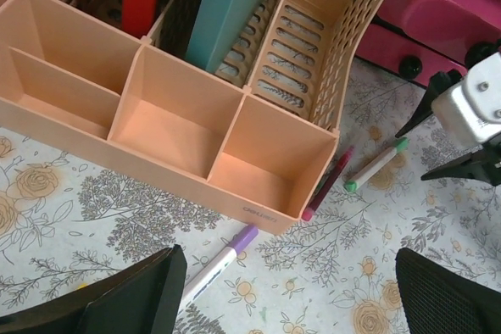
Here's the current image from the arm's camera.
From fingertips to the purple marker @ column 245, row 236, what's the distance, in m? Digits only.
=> 0.18
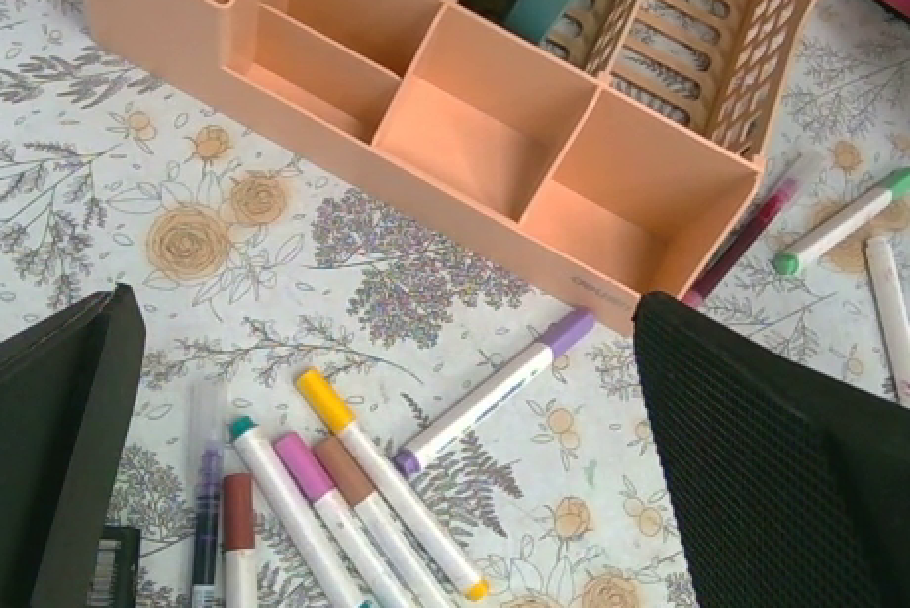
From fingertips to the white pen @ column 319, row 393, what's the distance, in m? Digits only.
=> 0.25
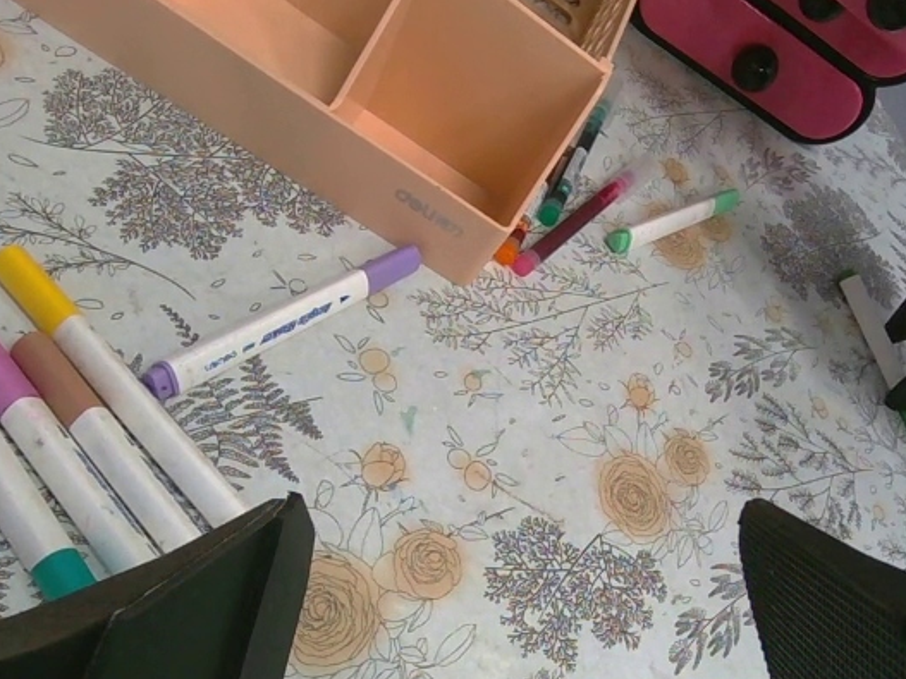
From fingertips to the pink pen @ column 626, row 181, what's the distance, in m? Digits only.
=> 0.31
